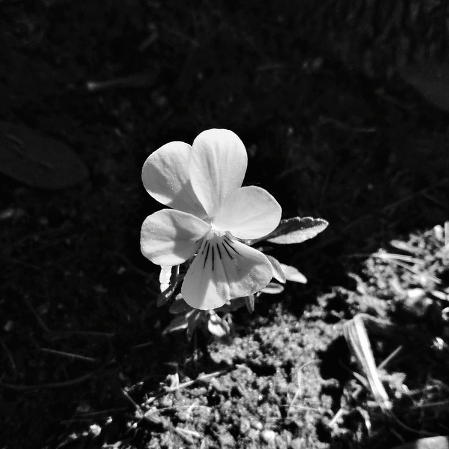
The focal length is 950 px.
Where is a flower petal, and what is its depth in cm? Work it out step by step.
Location: (224, 273)
Edge pixels: (181, 290), (266, 257)
Apparent size = √((266 − 181)² + (290 − 257)²) = 91 px
Real size ≈ 1.9 cm
Distance from the camera = focal length × real size ÷ apparent size = 950 × 1.9 ÷ 91 = 19.8 cm
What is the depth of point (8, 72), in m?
0.267
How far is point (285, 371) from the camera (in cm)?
24.4
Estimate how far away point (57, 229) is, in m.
0.256
